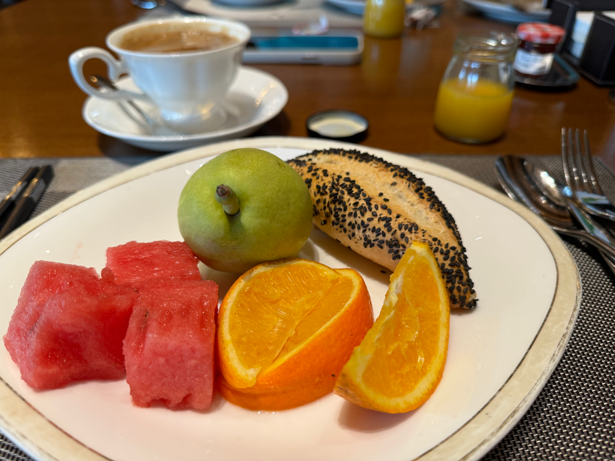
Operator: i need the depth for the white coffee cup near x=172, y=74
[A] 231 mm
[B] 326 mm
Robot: [B]
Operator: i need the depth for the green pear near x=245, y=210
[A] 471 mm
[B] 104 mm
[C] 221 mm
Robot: [C]
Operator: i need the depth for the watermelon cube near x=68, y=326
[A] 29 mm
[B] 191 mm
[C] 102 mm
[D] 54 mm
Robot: [B]
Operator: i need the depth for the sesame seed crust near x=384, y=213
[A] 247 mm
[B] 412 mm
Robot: [A]
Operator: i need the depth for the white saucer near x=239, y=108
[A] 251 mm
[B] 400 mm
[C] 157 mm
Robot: [B]
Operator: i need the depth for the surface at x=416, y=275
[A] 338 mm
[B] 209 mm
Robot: [B]
